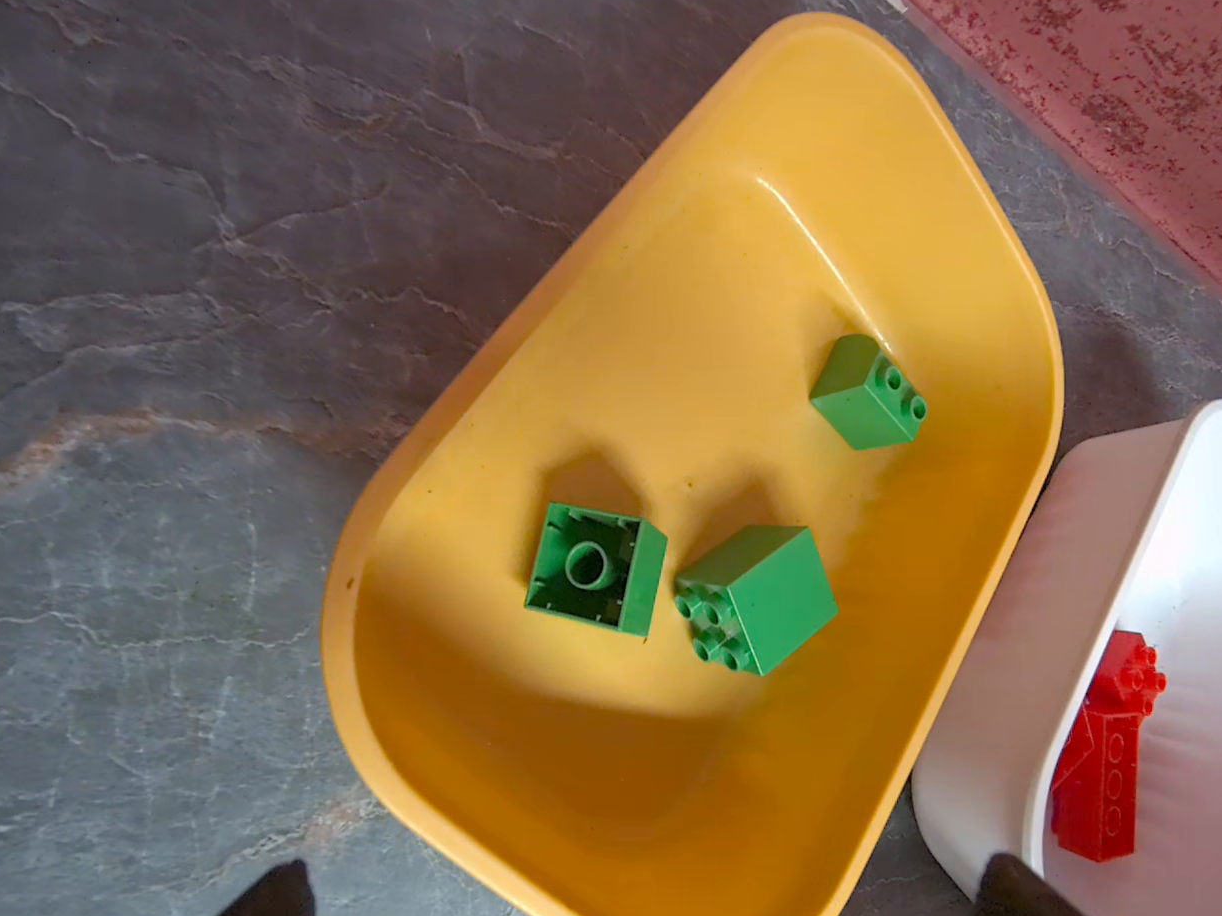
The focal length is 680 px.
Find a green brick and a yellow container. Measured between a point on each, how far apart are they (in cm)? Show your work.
Green brick: at (754, 594), depth ≈ 21.5 cm
Yellow container: at (667, 798), depth ≈ 23.0 cm
Difference across the image ≈ 7.2 cm
Depth difference = 23.0 − 21.5 = 1.5 cm
Total distance = √(difference across the image² + depth difference²) = √(7.2² + 1.5²) = 7.4 cm
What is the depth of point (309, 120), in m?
0.191
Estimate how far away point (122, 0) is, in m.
0.172
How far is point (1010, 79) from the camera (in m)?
0.365
